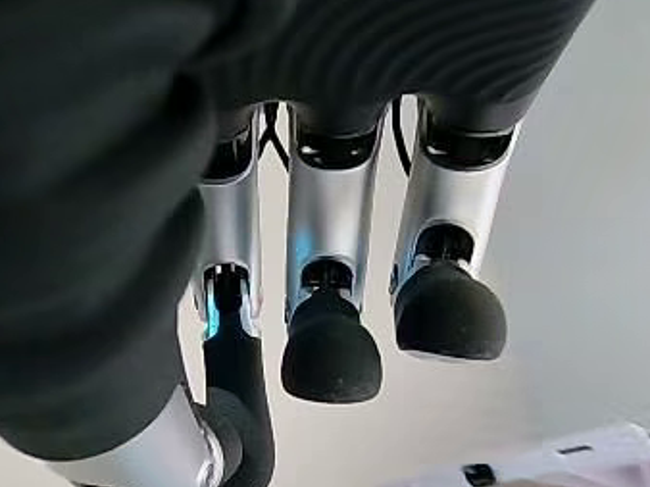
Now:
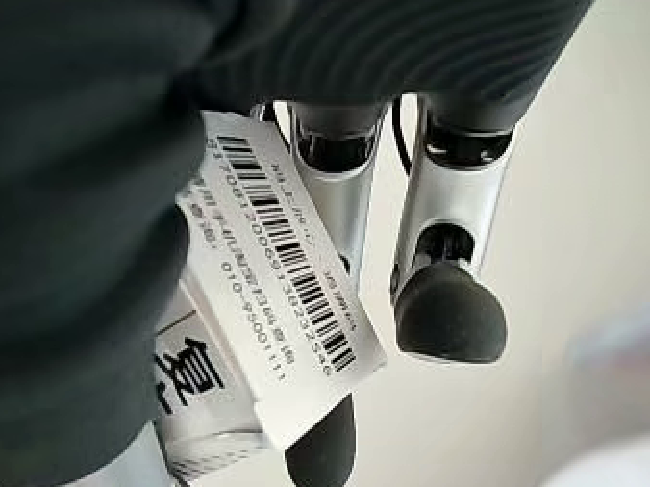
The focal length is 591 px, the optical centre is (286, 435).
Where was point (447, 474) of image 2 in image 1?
out of view
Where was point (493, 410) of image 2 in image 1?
out of view
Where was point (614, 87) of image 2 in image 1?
hidden
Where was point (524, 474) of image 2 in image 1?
out of view
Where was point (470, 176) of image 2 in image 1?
on the gripper
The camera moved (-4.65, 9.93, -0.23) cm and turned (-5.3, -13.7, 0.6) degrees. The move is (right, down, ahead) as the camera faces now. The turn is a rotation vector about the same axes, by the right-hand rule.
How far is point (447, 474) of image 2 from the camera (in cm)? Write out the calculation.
Match in image 1: out of view, so can't triangulate
Estimated depth ≈ 60.7 cm
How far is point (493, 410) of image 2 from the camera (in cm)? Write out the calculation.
Match in image 1: out of view, so can't triangulate
Estimated depth ≈ 62.1 cm
